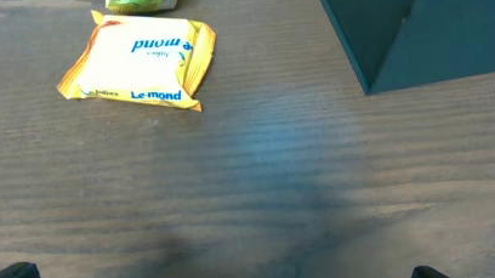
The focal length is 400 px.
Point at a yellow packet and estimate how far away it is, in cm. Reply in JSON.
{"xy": [142, 62], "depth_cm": 21.7}
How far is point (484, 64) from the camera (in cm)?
22.7
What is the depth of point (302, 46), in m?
0.251
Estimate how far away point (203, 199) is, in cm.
20.0
